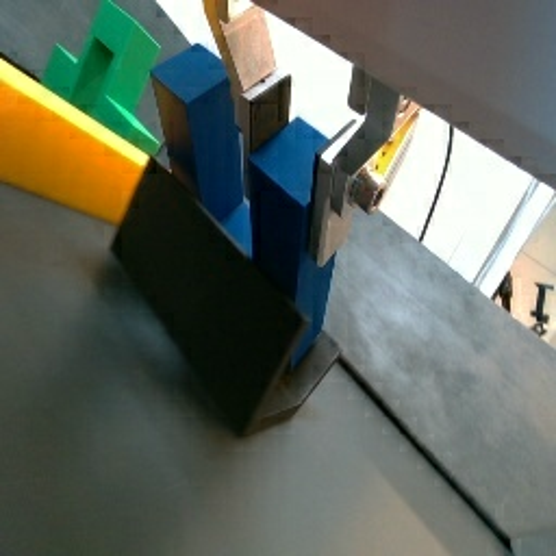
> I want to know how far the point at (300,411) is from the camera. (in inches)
Roughly 8.2 inches from the viewpoint.
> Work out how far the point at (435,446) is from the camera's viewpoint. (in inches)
It's roughly 12.6 inches from the lens.
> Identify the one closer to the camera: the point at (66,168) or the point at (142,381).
The point at (142,381) is closest.
